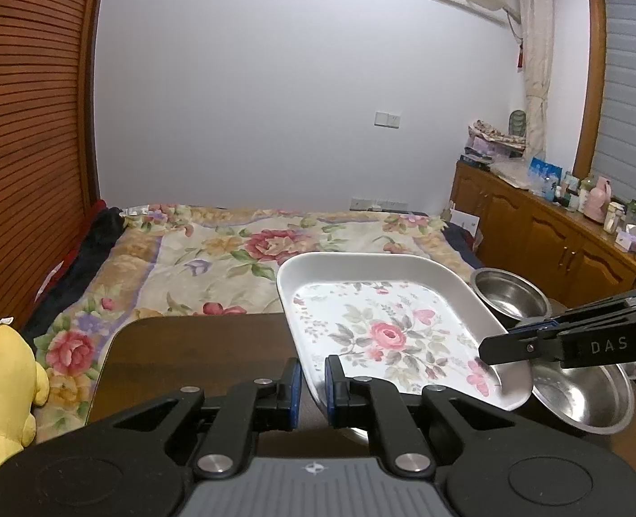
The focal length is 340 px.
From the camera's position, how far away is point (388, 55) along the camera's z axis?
1831mm

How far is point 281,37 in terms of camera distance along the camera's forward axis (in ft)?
5.518

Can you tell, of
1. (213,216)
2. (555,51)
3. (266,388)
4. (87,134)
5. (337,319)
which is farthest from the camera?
(555,51)

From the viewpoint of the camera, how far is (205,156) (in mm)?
1945

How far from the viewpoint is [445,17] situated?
67.92 inches

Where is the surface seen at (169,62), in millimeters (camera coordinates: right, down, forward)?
(-882, -1205, 1617)

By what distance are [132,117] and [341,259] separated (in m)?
2.097

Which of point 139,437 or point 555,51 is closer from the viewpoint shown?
point 139,437

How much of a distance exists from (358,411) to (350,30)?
86.90 inches

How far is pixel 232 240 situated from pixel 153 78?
133.1 cm

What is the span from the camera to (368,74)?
188.1 centimetres

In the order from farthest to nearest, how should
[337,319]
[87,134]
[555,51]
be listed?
[555,51] → [87,134] → [337,319]

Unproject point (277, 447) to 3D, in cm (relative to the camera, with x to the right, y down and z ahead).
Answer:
(-3.3, 15.2, 23.8)

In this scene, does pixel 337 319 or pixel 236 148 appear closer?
pixel 337 319

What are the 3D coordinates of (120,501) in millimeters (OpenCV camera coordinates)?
(-35, 42, 39)

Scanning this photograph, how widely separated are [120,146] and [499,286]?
217.6 cm

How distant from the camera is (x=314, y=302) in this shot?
215 mm

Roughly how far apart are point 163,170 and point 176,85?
555 mm

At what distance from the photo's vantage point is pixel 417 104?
201.0 cm

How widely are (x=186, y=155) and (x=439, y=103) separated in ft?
5.598

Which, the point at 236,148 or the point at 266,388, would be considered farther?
the point at 236,148

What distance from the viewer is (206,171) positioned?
6.522 ft

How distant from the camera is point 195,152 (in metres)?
1.918
